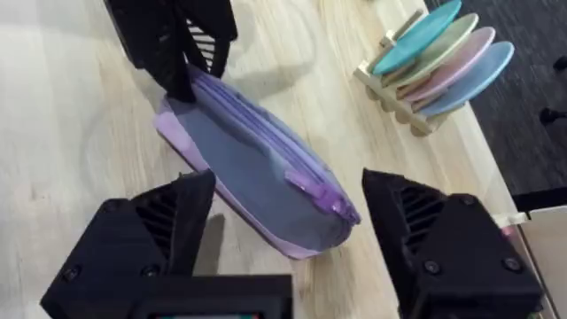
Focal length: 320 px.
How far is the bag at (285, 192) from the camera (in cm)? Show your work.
Real span ≈ 17.8 cm
Endpoints: (196, 103), (337, 244)
Apparent span = √((337 − 196)² + (244 − 103)²) = 199 px
Distance = focal length × real span ÷ apparent span = 320 × 17.8 ÷ 199 = 28.6 cm
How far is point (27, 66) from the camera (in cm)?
32.7
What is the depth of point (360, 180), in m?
0.382
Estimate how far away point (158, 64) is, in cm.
25.4
